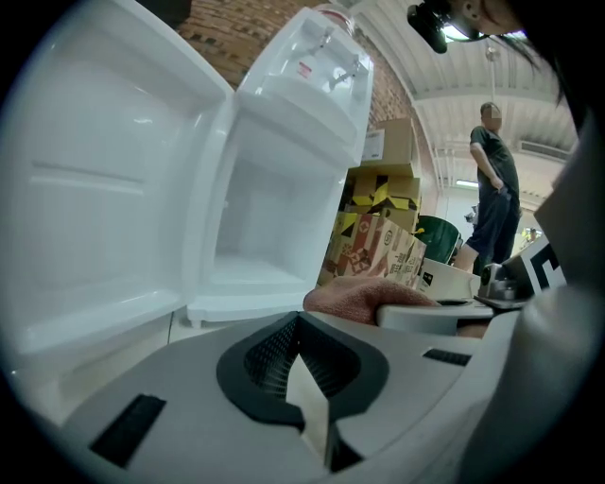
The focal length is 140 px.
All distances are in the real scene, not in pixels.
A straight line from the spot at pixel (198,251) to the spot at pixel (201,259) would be 0.8 inches long.
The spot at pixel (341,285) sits 5.9 inches from the camera.
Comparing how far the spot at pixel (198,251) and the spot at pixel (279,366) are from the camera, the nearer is the spot at pixel (279,366).
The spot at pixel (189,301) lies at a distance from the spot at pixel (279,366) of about 7.9 inches.
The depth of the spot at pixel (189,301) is 7.3 inches.
